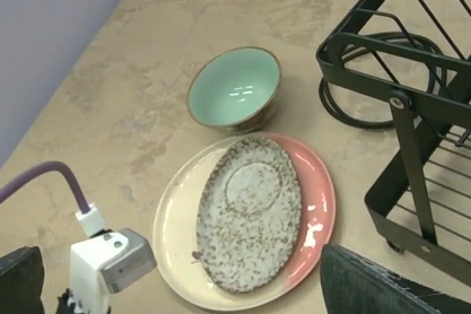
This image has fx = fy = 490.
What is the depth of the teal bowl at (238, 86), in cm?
60.3
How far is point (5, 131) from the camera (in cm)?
83.4
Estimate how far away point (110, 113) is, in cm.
76.3
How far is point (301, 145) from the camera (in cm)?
54.2
